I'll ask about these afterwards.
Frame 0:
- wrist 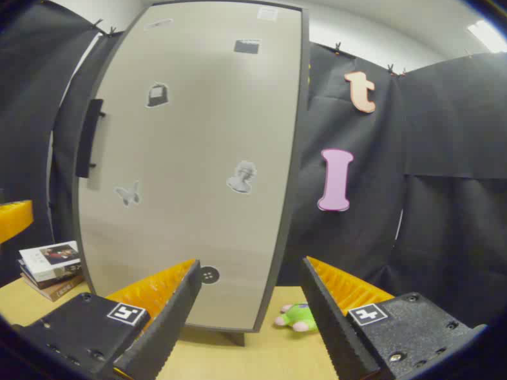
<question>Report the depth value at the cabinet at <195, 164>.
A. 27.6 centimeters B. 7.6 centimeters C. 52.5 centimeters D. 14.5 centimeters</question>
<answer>A</answer>
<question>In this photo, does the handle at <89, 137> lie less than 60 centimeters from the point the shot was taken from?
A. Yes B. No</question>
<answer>A</answer>
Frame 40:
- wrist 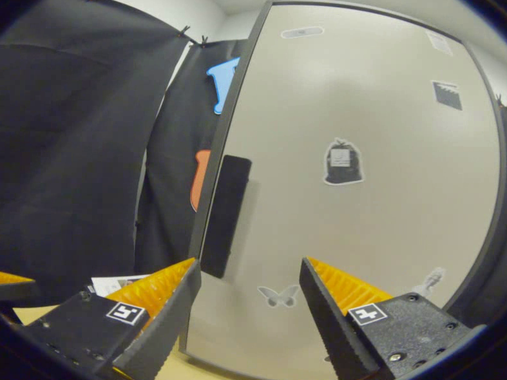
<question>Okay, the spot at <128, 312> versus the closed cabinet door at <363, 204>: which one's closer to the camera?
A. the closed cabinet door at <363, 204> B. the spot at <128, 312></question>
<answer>B</answer>
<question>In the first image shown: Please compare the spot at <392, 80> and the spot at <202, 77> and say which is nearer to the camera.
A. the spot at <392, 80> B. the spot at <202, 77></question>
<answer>B</answer>
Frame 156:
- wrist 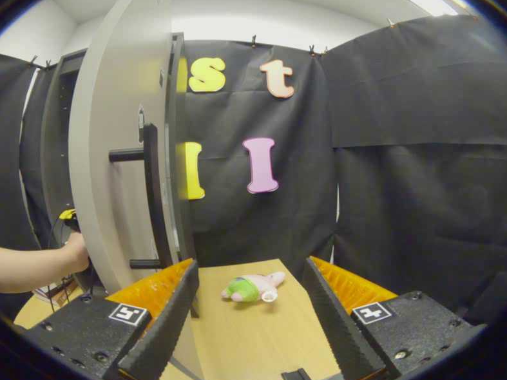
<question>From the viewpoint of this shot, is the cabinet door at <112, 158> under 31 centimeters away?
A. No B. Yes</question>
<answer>B</answer>
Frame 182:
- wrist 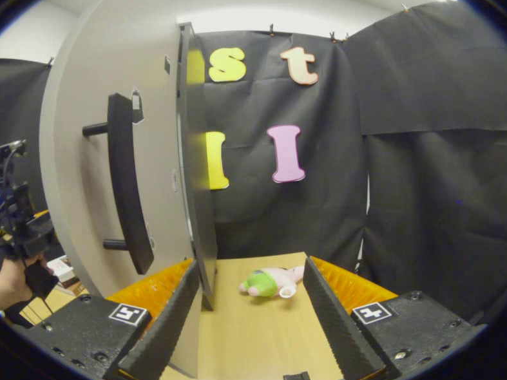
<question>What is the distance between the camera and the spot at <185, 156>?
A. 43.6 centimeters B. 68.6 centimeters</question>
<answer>A</answer>
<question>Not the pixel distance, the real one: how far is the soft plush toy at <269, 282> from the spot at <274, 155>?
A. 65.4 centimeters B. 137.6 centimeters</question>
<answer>A</answer>
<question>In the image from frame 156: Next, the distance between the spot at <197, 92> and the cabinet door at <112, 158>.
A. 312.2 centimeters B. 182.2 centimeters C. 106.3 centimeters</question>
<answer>C</answer>
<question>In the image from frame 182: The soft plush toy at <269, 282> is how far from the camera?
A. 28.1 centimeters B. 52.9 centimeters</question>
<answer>B</answer>
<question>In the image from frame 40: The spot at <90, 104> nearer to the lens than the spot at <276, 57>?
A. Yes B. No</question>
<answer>B</answer>
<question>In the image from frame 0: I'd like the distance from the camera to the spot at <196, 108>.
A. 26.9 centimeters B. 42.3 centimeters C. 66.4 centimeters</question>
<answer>A</answer>
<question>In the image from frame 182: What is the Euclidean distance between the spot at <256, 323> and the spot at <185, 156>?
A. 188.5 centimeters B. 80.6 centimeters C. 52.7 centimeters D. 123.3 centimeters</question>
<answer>C</answer>
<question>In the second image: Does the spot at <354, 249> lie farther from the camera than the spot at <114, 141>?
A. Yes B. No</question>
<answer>B</answer>
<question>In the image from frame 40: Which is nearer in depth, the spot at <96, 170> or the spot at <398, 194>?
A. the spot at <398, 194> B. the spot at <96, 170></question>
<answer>A</answer>
